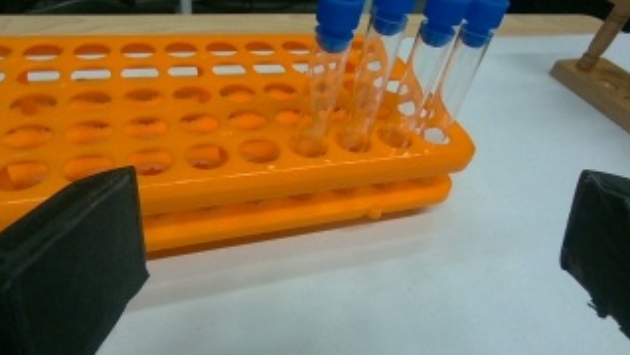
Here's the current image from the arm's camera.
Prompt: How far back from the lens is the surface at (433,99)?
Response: 20.1 cm

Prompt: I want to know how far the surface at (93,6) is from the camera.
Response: 163.3 cm

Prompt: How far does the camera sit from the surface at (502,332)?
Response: 19.6 cm

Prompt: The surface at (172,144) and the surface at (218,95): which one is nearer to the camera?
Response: the surface at (172,144)

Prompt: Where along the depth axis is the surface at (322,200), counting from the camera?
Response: 20.4 cm

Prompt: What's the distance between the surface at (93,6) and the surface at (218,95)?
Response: 175.1 cm

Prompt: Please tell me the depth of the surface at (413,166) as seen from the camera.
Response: 20.5 cm

